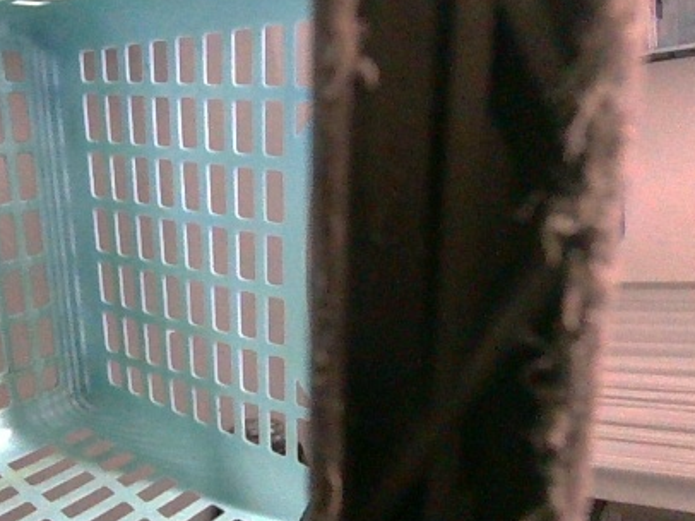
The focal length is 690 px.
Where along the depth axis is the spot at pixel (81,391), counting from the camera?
Roughly 36.6 centimeters

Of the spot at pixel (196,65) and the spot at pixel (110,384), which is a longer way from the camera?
The spot at pixel (110,384)

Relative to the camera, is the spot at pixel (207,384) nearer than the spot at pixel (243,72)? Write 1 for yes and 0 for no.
0

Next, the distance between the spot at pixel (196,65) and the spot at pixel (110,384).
Roughly 17.8 centimeters

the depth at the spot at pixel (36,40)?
Roughly 31.3 centimeters

